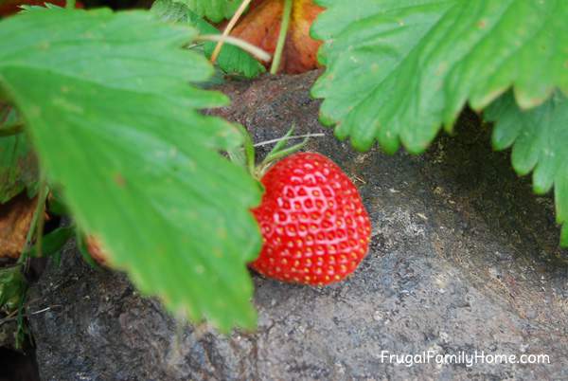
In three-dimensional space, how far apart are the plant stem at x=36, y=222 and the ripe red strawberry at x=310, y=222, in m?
About 0.092 metres

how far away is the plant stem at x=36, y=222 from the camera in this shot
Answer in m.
About 0.292 metres

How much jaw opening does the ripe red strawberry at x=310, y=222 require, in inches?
About 1.3 inches

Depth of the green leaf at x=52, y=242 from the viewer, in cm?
About 27.4 centimetres

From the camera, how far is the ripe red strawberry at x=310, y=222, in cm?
About 24.6 centimetres

